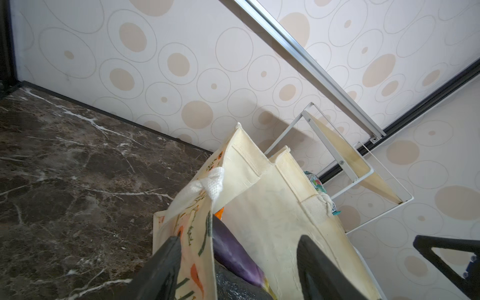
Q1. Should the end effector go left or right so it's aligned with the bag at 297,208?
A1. right

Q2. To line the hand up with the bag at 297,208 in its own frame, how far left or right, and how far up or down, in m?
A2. 0.096 to the right; 0.107 down

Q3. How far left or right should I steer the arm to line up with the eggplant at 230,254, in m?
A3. 0.009 to the left

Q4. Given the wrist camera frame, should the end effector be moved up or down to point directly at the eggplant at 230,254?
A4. down

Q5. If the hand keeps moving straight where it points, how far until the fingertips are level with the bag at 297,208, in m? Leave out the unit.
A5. 0.135

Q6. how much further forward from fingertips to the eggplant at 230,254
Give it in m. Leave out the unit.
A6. 0.106

